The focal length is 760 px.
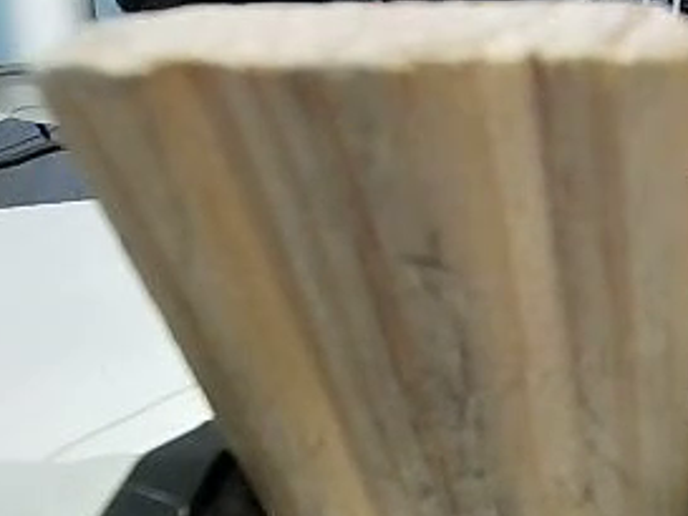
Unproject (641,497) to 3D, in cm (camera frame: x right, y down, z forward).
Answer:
(2.7, 2.2, 6.5)

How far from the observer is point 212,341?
6.6 centimetres

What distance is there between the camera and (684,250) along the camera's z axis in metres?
0.057

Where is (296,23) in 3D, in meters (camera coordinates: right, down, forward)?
(-0.003, -0.017, 0.061)

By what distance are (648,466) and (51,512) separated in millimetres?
360

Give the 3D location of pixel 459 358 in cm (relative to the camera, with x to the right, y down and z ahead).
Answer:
(0.9, 0.8, 6.2)

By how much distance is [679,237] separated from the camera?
57mm

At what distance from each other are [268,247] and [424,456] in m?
0.022

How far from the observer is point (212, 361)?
2.65 inches

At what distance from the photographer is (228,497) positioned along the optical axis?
7.1cm

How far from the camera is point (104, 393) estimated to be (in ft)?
1.538

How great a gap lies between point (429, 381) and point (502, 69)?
0.083 feet

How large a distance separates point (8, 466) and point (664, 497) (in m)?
0.405

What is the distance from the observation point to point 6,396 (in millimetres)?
477

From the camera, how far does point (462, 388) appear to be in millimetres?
63

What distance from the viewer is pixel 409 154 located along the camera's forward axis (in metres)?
0.057

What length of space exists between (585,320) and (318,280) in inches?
0.85
